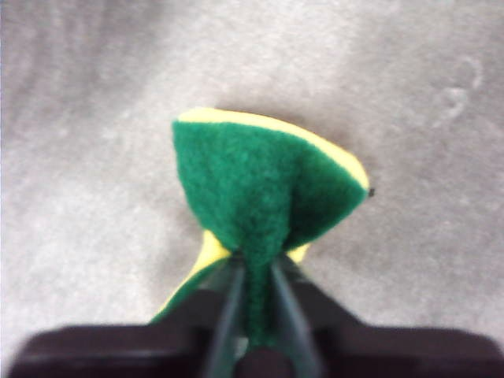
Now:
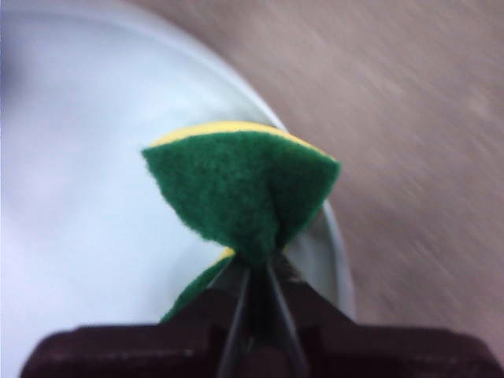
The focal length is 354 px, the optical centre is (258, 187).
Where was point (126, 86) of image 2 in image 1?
out of view
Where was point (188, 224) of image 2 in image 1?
moved
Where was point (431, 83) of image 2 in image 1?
out of view
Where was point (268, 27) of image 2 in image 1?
out of view
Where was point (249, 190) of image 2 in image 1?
moved
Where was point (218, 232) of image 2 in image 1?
moved
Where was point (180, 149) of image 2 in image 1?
moved
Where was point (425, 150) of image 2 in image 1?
out of view
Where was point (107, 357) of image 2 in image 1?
on the gripper
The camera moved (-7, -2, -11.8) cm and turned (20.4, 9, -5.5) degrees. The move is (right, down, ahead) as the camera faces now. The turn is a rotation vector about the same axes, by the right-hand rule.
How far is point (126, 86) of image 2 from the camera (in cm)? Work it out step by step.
In image 1: out of view, so can't triangulate
Depth ≈ 27.4 cm
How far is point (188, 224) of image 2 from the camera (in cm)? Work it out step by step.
In image 1: it moved, so can't triangulate
Depth ≈ 12.9 cm
